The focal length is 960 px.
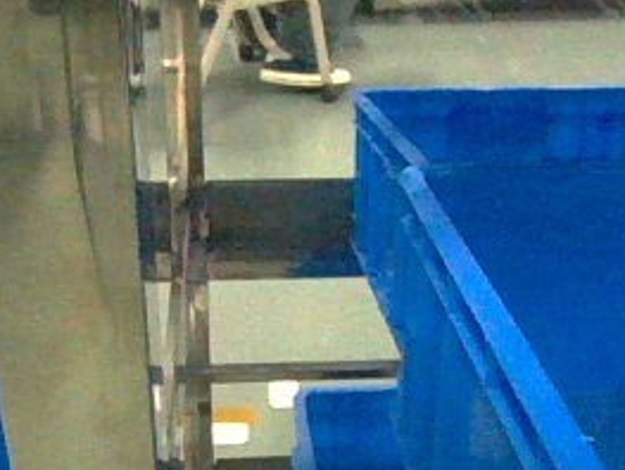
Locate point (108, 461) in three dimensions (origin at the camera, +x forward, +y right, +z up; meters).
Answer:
(0.244, -0.053, -0.058)

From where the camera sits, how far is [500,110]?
3.313 ft

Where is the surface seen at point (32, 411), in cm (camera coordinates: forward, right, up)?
(23.4, -6.9, -4.4)

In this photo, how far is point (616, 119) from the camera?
1.027 metres

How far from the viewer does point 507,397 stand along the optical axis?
1.207 feet

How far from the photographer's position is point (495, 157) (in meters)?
1.025

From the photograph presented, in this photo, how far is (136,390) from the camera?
0.769 ft

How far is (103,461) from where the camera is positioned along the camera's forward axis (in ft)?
0.799

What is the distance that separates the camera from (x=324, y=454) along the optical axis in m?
1.081

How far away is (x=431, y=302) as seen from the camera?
51.6cm

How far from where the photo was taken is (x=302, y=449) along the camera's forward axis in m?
1.056

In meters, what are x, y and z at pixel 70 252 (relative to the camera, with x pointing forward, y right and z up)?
(0.215, -0.055, -0.004)
